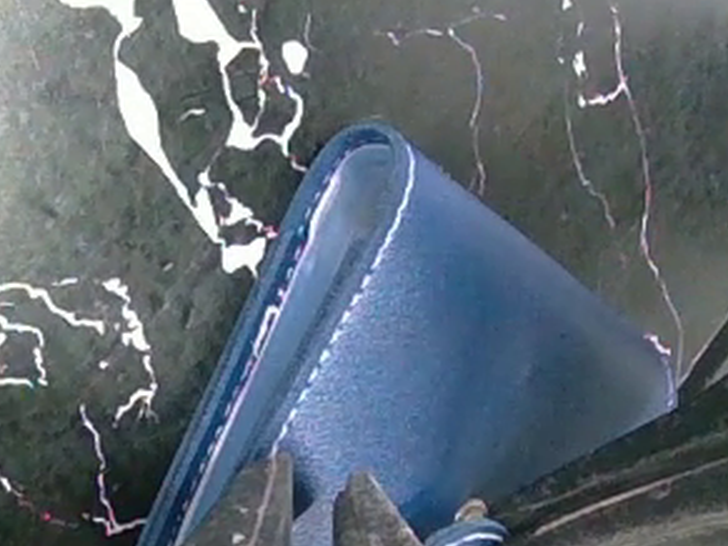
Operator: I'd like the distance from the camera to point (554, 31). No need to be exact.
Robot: 0.20 meters
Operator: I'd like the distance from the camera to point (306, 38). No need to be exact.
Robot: 0.15 meters
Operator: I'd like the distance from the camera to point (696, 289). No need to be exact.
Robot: 0.27 meters
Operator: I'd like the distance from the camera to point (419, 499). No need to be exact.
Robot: 0.17 meters
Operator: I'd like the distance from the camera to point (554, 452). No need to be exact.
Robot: 0.19 meters
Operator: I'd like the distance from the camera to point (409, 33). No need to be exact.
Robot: 0.17 meters
